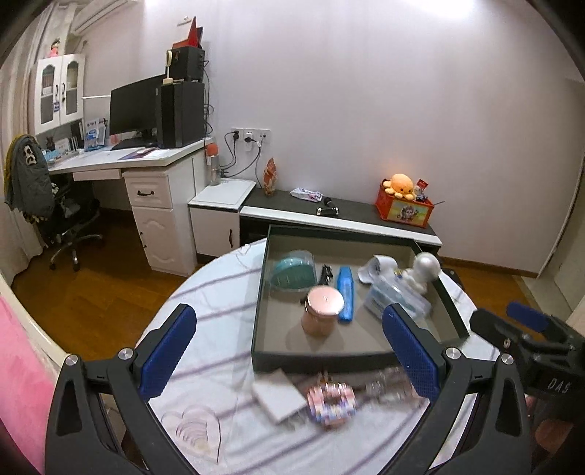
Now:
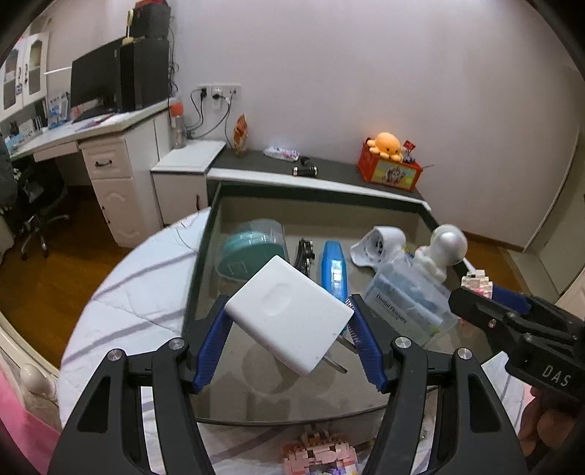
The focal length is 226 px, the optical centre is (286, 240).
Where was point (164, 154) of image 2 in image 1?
[200, 189]
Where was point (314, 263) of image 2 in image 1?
[332, 280]
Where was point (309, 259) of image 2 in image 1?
[329, 278]
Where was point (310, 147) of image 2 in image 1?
[332, 189]
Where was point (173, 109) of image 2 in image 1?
[208, 148]
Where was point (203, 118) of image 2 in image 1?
[235, 159]
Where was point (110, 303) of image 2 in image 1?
[190, 300]
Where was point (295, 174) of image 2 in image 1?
[319, 213]
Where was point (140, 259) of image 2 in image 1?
[209, 273]
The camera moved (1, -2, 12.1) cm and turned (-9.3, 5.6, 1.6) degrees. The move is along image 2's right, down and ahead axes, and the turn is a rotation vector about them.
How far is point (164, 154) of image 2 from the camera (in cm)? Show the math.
In image 1: (200, 189)
Lens distortion: too large to triangulate
Estimated depth ~ 101.8 cm
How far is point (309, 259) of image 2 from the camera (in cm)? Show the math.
In image 1: (329, 278)
Lens distortion: small
Without the rotation = (329, 278) rotated by (9.3, -5.6, -1.6) degrees = (307, 240)
Disparity in y = 240 - 259 = -19 px
Pixels from centre = 240 - 240 = 0 px
Depth = (focal length * move down - pixels from centre * move ahead) / disparity = (226 * (-2) - 0 * 12.1) / (-19) = (-452 - 0) / (-19) = -452 / (-19) = 23.8 cm
